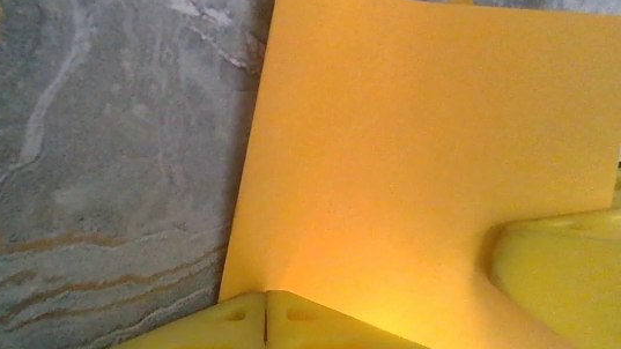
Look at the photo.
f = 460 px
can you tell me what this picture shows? a flat orange-yellow sheet lies on a grey marbled surface, with yellow gripper fingers at the bottom and a yellow piece at the right edge.
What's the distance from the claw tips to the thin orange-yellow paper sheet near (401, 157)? That's about 0.045 m.
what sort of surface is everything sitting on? it's a grey, stone-like surface with veins running through it.
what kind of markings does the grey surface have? white and brownish wavy veins
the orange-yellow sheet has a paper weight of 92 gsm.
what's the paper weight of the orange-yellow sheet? 92 gsm
